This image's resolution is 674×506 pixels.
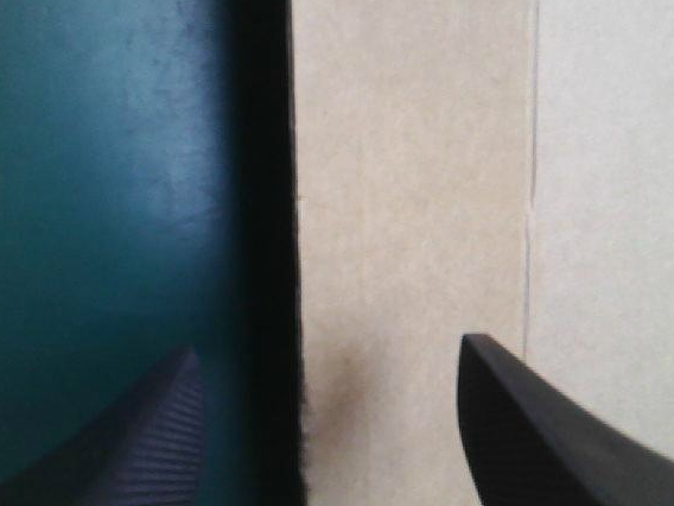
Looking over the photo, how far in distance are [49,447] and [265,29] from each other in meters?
0.12

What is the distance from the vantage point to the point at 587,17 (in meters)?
0.19

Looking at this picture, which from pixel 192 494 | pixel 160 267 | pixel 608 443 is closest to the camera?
pixel 608 443

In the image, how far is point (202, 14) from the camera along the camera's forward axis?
14.6cm

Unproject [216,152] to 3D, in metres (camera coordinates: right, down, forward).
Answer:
(-0.032, -0.026, 0.153)

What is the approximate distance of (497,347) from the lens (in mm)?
111

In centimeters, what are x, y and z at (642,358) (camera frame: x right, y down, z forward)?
(11.1, 3.8, 22.1)

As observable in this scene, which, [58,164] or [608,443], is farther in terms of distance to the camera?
[58,164]

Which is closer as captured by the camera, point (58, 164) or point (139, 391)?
point (139, 391)

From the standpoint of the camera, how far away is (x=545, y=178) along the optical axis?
19.3 cm

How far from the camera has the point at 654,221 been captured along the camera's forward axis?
213 mm

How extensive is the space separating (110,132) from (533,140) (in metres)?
0.13

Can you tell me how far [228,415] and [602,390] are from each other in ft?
0.44

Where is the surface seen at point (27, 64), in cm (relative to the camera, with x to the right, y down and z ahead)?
(-7.2, -4.4, 13.4)

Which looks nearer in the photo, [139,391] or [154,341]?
[139,391]

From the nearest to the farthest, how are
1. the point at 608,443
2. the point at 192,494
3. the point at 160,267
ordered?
1. the point at 608,443
2. the point at 192,494
3. the point at 160,267

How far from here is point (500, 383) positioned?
9.6 cm

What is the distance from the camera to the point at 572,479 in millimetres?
72

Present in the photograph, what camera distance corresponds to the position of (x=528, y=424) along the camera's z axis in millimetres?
86

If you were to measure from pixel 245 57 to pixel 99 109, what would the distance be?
0.04m

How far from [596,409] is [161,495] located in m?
0.17

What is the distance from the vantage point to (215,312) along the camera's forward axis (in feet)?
0.52

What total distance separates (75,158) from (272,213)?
2.01 inches
